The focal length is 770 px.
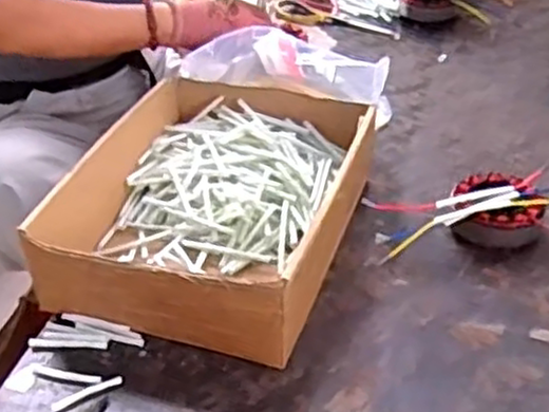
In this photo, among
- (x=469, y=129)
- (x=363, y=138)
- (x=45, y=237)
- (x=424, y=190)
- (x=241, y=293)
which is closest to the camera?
(x=241, y=293)

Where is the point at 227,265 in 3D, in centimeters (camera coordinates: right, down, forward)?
(-4.5, 5.6, 72.3)

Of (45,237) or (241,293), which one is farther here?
(45,237)

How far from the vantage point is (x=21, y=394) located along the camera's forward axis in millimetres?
601

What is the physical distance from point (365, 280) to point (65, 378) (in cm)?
28.4

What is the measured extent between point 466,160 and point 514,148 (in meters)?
0.06

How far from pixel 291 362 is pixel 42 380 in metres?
0.20

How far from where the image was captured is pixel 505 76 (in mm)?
1052

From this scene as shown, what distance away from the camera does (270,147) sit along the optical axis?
2.681ft

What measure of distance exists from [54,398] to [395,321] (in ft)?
0.96

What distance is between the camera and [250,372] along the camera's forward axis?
62.0 centimetres

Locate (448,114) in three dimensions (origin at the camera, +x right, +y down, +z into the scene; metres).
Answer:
(0.211, -0.111, 0.971)

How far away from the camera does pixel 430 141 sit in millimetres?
917

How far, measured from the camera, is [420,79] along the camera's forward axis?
104.8 centimetres

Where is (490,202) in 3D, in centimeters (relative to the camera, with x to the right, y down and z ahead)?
(20.3, -0.3, 75.1)

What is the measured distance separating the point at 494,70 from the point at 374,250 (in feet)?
1.46

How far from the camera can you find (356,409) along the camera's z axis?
591 mm

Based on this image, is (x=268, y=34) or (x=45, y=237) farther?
(x=268, y=34)

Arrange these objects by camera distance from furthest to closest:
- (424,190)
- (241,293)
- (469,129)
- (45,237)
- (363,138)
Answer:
(469,129)
(424,190)
(363,138)
(45,237)
(241,293)

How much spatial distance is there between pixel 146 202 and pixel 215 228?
3.57 inches

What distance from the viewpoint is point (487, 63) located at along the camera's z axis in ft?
3.56

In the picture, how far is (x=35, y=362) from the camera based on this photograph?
628 millimetres

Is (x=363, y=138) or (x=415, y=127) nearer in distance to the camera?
(x=363, y=138)
